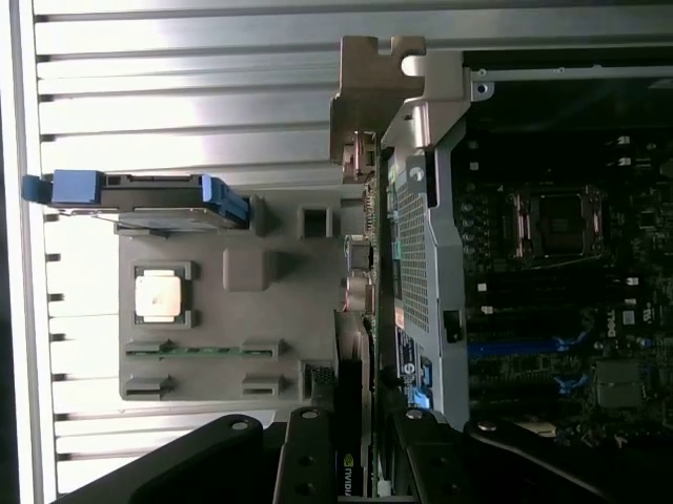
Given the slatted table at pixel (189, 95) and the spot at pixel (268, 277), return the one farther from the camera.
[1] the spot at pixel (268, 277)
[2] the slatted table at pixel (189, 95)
[2] the slatted table at pixel (189, 95)
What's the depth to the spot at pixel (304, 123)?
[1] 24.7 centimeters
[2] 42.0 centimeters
[2] 42.0 centimeters
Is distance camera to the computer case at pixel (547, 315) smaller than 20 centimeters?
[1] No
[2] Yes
[1] No
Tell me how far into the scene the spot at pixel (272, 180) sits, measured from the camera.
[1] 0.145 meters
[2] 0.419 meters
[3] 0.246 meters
[2] 0.419 meters
